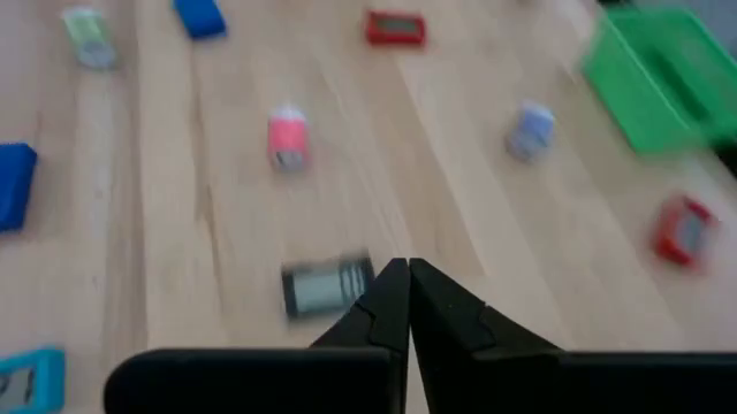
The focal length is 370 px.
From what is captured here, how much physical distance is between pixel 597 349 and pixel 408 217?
166 mm

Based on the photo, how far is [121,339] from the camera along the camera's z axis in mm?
224

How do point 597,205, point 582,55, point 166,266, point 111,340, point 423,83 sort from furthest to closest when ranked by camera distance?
point 582,55
point 423,83
point 597,205
point 166,266
point 111,340

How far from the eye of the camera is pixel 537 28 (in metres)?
0.44

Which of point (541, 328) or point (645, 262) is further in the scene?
point (645, 262)

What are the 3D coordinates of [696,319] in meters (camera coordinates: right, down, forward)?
(0.256, 0.087, 0.289)

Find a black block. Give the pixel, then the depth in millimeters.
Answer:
[328, 285], 248 millimeters

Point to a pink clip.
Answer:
(286,138)

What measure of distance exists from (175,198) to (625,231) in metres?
0.37

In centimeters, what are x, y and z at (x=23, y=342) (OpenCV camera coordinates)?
(-20.3, 7.8, 21.7)

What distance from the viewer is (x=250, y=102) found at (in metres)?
0.33

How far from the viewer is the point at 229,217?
0.27m

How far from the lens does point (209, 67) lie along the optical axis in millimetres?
336

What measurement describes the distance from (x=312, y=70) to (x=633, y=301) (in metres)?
0.34

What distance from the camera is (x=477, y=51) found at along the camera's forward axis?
403mm

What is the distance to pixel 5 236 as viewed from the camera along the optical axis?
24.2cm

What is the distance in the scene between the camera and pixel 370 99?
347mm

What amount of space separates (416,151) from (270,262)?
15.6 centimetres
